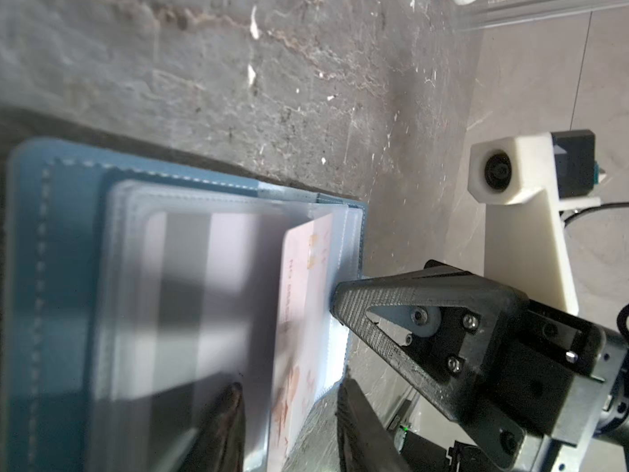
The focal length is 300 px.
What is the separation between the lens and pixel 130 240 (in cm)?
5.8

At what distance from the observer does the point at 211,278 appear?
0.257ft

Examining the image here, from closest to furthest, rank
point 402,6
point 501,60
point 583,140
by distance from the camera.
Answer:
point 583,140
point 402,6
point 501,60

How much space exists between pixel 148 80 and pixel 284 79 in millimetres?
53

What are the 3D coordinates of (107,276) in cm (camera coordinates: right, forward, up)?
(-4.0, 5.5, -0.7)

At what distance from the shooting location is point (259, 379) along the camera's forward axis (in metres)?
0.103

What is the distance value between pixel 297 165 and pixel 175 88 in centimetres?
5.8

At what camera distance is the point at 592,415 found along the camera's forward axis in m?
0.130

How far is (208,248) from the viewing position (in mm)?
76

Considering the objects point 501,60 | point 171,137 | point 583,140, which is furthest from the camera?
point 501,60

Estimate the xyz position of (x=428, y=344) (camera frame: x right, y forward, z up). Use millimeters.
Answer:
(60, 168, -54)

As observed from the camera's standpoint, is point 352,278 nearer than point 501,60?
Yes

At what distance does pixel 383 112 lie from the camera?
19.9 cm

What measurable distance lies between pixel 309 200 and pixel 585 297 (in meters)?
0.692

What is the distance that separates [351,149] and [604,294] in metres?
0.665

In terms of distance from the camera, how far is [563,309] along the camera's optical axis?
15.5cm

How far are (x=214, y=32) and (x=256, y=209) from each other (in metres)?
0.046

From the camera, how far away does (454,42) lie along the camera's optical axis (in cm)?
38.3

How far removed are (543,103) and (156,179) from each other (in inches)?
31.85

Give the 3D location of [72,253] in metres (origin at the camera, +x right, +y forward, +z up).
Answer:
(-0.043, 0.051, -0.003)

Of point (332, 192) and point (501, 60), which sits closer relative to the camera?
point (332, 192)

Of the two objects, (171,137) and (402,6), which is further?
(402,6)

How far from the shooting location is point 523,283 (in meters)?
0.170
